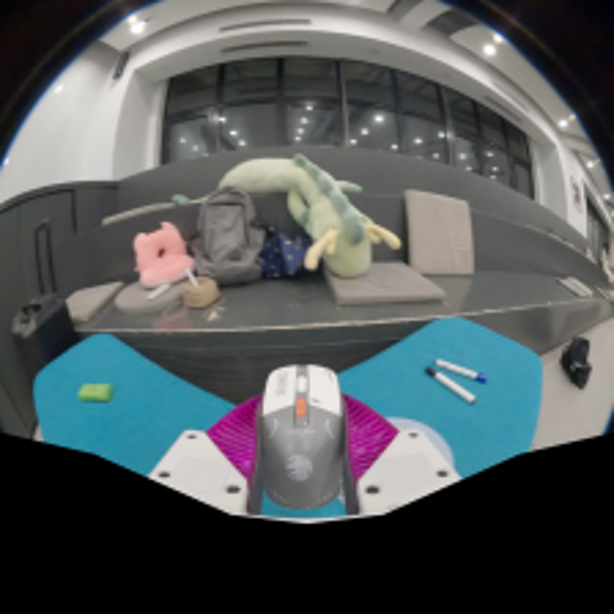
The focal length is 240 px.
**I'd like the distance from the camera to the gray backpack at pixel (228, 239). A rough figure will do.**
98 centimetres

